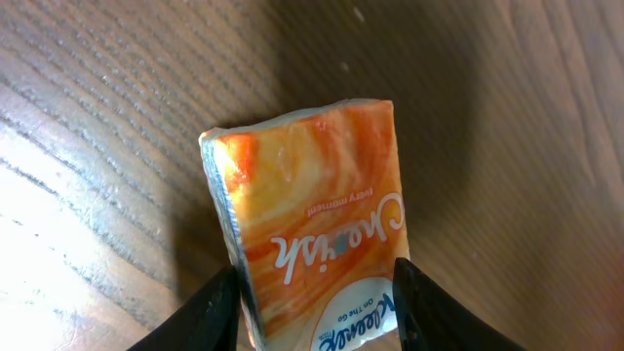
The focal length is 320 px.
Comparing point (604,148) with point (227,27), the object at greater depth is point (604,148).
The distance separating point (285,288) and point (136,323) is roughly 2.1 inches.
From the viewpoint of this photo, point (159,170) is 3.6 inches away.
